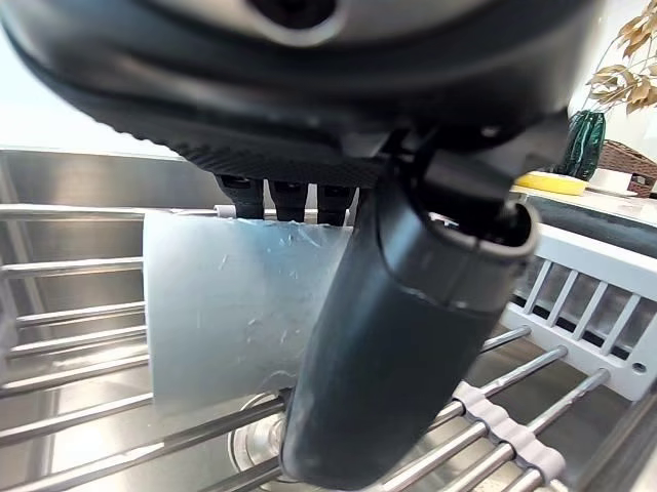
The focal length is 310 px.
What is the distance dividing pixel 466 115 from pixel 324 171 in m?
0.034

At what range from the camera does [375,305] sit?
0.060 meters

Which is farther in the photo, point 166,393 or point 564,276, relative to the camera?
point 564,276

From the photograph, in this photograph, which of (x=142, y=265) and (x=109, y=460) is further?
(x=142, y=265)

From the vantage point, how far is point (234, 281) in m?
0.092

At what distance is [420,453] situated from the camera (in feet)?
0.468

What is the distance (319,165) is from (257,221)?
37 mm

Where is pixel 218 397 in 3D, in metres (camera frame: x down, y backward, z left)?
(0.046, -0.104, 0.042)

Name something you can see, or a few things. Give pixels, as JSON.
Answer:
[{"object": "pale grey cup", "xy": [231, 305]}]

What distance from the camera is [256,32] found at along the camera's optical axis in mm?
43

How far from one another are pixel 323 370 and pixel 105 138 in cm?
34.9

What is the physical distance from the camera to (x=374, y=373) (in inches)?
2.57

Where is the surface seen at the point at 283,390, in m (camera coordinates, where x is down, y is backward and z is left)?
(0.048, -0.112, 0.021)

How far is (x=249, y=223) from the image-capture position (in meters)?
0.096

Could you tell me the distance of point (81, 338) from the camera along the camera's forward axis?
17.3cm

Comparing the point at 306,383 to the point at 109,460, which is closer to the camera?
the point at 306,383

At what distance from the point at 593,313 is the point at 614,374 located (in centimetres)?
4.5

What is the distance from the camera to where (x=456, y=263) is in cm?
5.3
